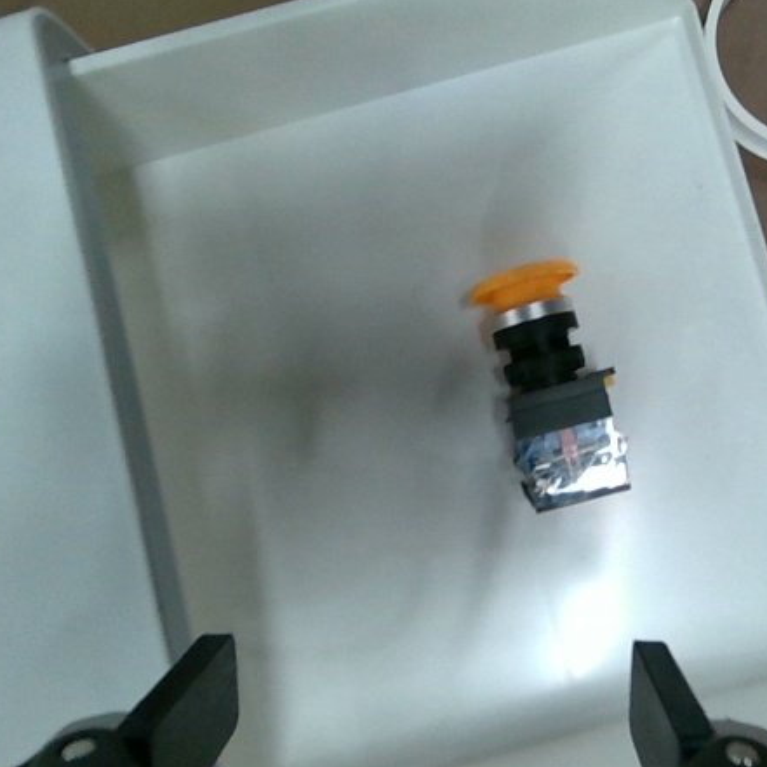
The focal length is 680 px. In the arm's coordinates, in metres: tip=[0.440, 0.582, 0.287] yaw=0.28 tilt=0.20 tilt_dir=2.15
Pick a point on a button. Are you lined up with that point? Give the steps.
Button: pixel (555, 399)
Spot straight below the gripper: (466, 589)
Gap right in the picture ≈ 0.033 m
Gap up in the picture ≈ 0.068 m
Picture right, in the arm's axes = (cos(yaw), sin(yaw)) = (cos(0.28), sin(0.28)) = (0.961, 0.276)
Picture up, in the arm's axes = (-sin(yaw), cos(yaw)) = (-0.276, 0.961)
Move = gap right × picture right + gap up × picture up = 0.033 × (0.961, 0.276) + 0.068 × (-0.276, 0.961) = (0.013, 0.074) m
Target = tip + move = (0.440, 0.582) + (0.013, 0.074) = (0.453, 0.656) m
Distance to move = √(0.013² + 0.074²) = 0.075 m
Lined up (within 0.02 m)? 0.075 ≥ 0.02, so no
